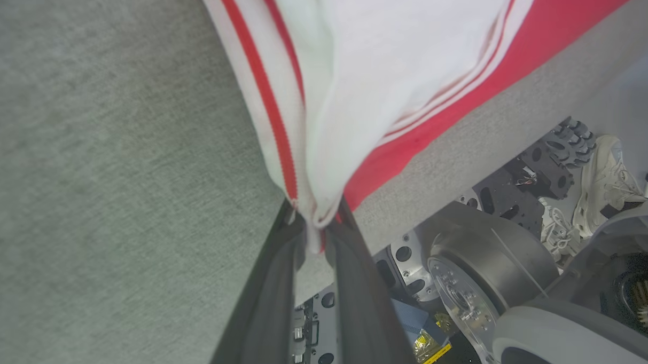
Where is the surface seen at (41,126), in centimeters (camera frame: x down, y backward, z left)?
(-1.8, -7.9, 9.1)

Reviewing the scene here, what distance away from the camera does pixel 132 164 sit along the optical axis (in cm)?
9.1

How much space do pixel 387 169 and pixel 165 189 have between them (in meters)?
0.095

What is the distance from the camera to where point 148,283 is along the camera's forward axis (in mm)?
111

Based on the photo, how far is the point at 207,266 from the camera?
0.380 feet

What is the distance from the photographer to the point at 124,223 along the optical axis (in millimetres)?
98

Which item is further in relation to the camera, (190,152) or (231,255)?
(231,255)

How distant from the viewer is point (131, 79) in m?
0.083

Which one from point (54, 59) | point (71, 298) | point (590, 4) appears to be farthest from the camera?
point (590, 4)

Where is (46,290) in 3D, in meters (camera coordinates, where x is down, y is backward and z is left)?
(0.042, -0.097, 0.108)

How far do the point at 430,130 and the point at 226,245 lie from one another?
10.8 cm

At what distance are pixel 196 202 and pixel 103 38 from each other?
6.2cm

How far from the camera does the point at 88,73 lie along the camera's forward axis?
3.10 inches

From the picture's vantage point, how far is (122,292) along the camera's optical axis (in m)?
0.108

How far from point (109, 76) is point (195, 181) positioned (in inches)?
1.73

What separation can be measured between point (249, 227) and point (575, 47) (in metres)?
0.204

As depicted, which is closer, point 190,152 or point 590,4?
point 190,152

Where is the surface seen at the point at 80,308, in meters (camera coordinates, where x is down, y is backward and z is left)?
(0.052, -0.105, 0.100)

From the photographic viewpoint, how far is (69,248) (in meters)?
0.095

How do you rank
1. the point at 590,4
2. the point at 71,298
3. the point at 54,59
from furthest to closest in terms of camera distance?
the point at 590,4, the point at 71,298, the point at 54,59

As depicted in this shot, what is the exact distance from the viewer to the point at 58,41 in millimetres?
74

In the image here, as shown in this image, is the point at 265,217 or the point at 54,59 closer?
the point at 54,59

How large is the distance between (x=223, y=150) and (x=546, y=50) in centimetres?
16.9
